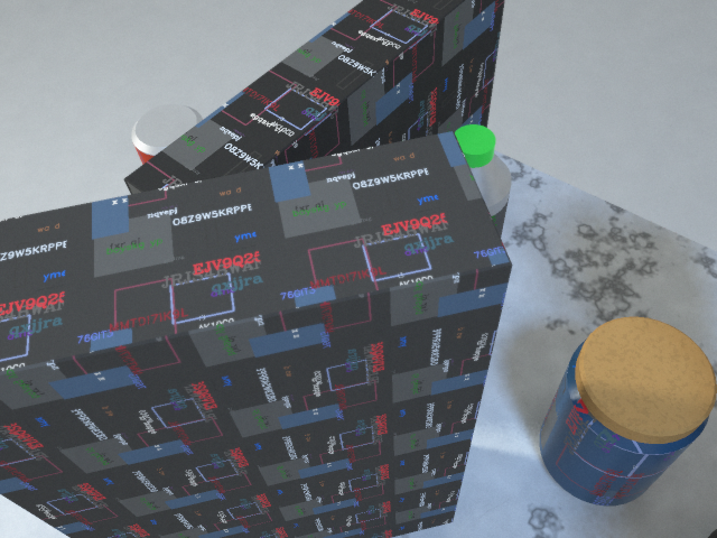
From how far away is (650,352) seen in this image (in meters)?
0.38

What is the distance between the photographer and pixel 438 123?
0.53m

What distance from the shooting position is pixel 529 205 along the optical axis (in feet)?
1.98

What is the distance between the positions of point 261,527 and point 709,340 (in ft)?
1.20

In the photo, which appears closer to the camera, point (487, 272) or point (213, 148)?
point (487, 272)

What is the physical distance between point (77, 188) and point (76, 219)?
1.63 metres

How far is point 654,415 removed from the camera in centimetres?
35.8

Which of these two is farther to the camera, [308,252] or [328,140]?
[328,140]

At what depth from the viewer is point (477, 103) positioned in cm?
56.4

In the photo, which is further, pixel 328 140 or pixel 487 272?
pixel 328 140

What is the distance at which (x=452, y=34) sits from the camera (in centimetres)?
46.8

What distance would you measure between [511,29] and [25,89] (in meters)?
1.43

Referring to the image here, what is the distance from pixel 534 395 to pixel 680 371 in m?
0.14

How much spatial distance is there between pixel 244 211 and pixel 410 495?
224 mm

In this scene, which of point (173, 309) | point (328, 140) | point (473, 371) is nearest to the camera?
point (173, 309)

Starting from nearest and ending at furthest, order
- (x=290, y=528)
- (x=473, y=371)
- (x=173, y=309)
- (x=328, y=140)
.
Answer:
(x=173, y=309) → (x=473, y=371) → (x=290, y=528) → (x=328, y=140)

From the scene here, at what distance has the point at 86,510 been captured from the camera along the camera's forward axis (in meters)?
0.29

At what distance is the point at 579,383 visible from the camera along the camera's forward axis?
0.38m

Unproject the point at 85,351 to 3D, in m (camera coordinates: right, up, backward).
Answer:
(-0.080, -0.024, -0.198)

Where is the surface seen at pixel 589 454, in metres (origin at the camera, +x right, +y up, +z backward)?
(0.136, -0.109, -0.396)

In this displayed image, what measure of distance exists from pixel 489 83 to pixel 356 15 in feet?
0.51

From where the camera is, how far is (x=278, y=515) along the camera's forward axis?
1.168ft

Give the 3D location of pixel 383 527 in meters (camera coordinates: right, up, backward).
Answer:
(0.016, -0.161, -0.422)
